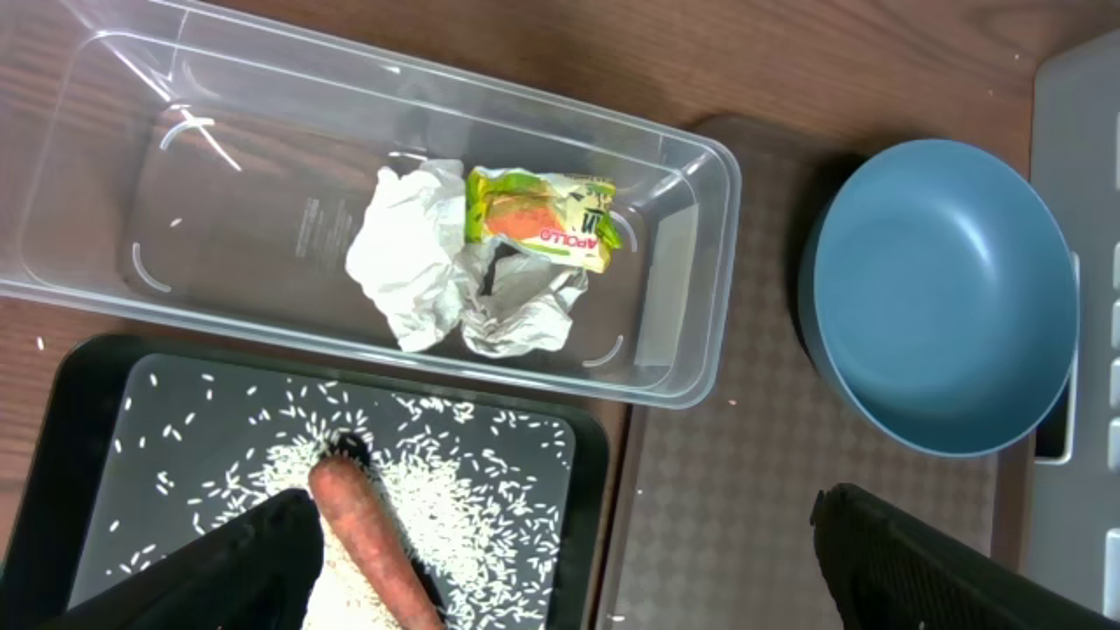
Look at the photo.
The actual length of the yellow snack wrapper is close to 8.0 cm.
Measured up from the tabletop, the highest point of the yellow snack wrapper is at 6.2 cm.
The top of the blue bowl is 4.5 cm above the tabletop.
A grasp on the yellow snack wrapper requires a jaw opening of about 4.4 cm.
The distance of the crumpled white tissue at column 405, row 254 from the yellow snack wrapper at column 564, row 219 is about 8.6 cm.
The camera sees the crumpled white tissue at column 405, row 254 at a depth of 30.2 cm.
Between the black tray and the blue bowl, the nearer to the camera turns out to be the black tray.
